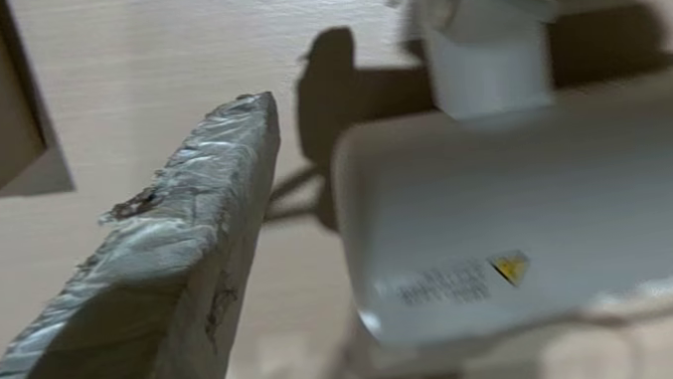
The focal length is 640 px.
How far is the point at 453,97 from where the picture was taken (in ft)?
0.549

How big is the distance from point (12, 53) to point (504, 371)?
19.7 centimetres

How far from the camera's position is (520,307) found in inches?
6.40

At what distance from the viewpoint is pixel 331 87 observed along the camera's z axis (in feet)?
0.655

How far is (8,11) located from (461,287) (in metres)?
0.151

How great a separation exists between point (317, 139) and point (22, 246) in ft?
0.338

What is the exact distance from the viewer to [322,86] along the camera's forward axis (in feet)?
0.655

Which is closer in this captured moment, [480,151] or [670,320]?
[480,151]

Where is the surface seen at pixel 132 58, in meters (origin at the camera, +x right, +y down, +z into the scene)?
(-0.059, -0.039, 0.199)

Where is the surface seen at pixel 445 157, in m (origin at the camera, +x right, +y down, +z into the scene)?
(0.028, -0.008, 0.159)

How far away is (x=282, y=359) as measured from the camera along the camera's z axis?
0.244 metres

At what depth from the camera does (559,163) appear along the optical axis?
0.501 ft

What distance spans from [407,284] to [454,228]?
0.059 ft

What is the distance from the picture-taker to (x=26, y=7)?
0.645 ft

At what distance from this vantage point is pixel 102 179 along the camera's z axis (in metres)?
0.216

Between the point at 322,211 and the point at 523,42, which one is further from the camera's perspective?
the point at 322,211

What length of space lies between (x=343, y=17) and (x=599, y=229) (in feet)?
0.316

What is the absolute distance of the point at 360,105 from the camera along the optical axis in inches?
7.93

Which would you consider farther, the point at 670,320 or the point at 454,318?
the point at 670,320

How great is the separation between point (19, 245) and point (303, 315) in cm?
9.5

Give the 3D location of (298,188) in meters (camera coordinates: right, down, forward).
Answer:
(-0.012, 0.000, 0.214)
